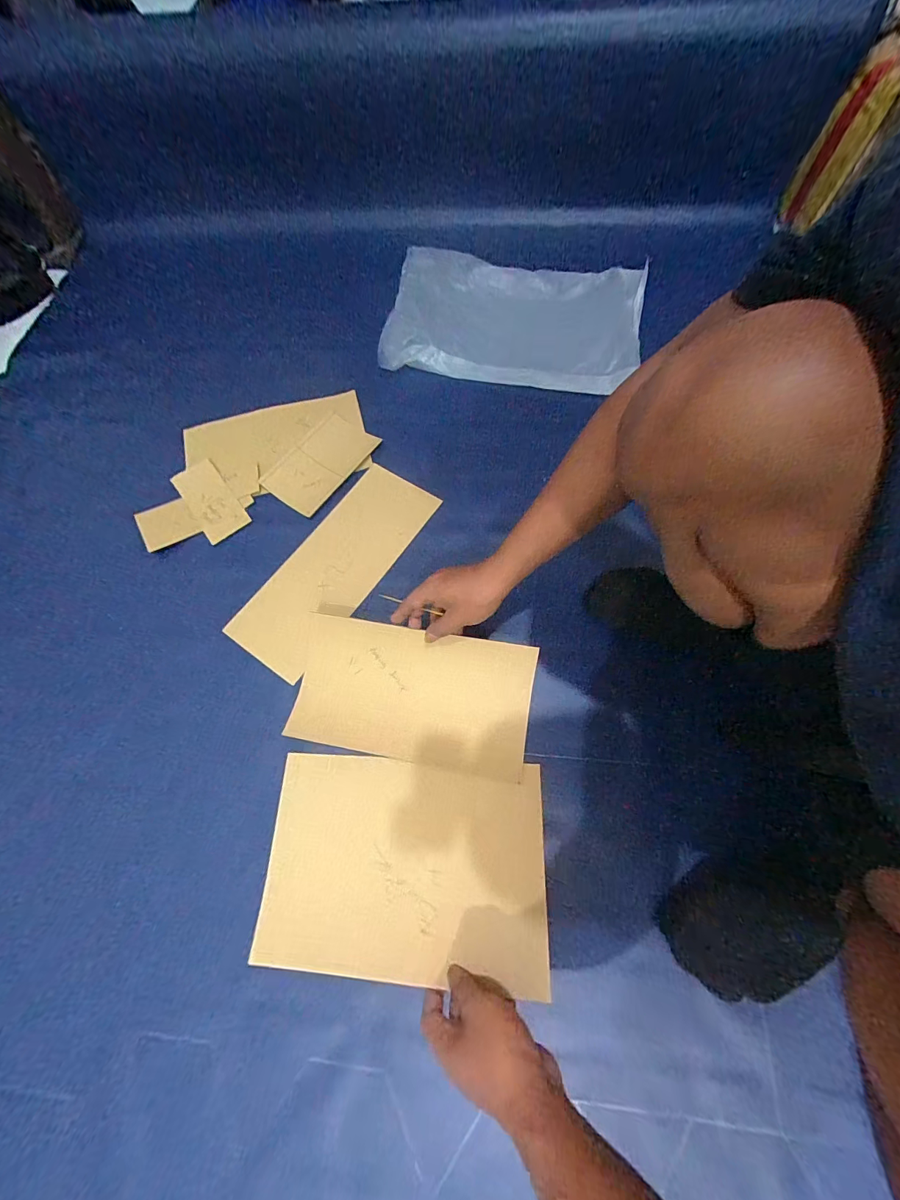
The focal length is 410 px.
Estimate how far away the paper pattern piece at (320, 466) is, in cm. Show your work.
Opposite edges: (280, 501), (357, 425)
Actual span ≈ 17.9 cm
Apparent span = sqrt((357 - 280)^2 + (501 - 425)^2) = 108 px
Depth = focal length * actual span / apparent span = 410 * 17.9 / 108 = 68.0 cm
